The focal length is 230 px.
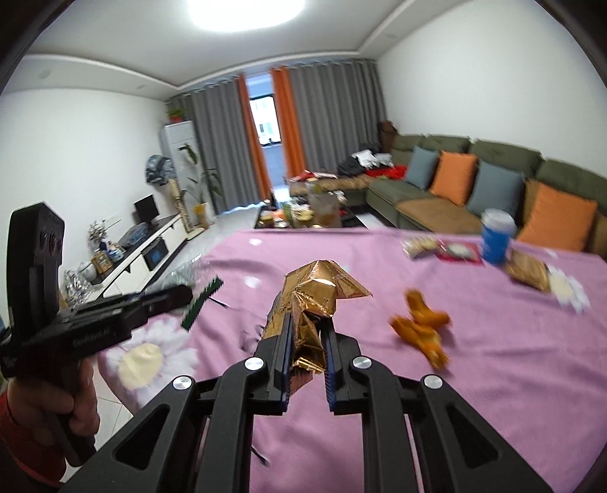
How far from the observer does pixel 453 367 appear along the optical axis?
17.7 cm

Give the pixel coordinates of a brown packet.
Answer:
(527,269)

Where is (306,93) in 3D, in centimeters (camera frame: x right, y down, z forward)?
(3.1, -287.6, 320.5)

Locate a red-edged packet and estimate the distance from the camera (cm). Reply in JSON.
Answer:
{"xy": [459, 250], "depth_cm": 34.1}

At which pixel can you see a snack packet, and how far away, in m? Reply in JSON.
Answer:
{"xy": [421, 247], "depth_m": 0.362}

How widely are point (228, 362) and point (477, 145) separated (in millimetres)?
2470

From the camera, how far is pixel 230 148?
3.53m

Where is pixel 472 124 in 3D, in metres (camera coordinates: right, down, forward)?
(1.681, -1.384, 1.569)

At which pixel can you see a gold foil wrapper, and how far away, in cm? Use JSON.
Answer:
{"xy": [315, 296], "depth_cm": 11.5}

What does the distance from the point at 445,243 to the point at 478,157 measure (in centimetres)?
194.4

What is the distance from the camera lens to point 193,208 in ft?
10.98

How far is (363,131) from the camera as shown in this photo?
358.4cm

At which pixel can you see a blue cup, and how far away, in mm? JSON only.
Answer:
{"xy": [495, 237], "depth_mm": 279}

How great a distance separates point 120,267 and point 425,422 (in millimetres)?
2232

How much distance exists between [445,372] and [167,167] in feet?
12.13

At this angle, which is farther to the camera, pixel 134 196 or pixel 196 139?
pixel 196 139

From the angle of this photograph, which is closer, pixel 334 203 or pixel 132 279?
pixel 334 203

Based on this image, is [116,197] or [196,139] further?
[196,139]

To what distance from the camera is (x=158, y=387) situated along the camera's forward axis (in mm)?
202

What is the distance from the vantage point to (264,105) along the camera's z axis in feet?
11.13

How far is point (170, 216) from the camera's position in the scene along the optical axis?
2.79 metres

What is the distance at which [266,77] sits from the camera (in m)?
3.09
